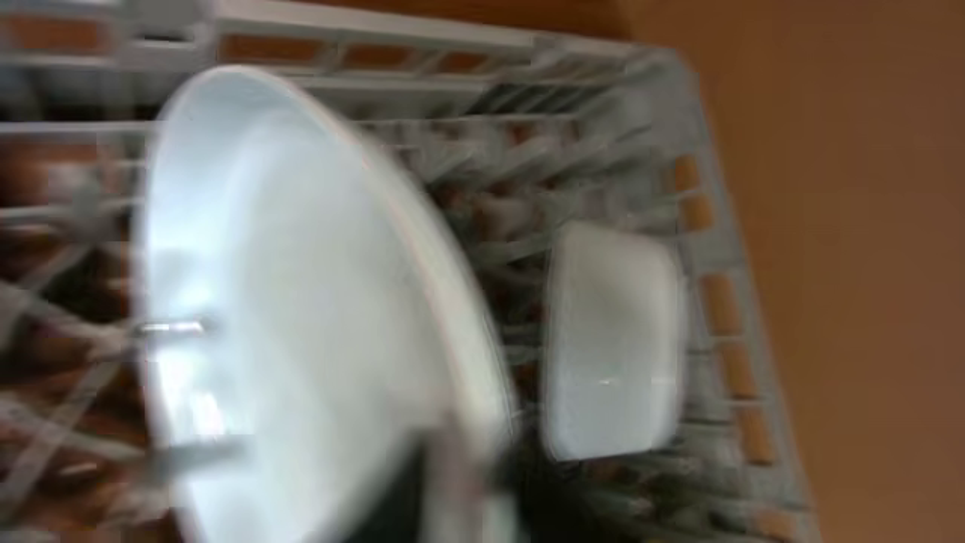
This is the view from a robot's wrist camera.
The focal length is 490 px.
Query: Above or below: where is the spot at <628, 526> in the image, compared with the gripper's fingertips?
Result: below
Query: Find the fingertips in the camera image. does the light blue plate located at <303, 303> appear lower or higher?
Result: higher
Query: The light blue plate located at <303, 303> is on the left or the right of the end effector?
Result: left
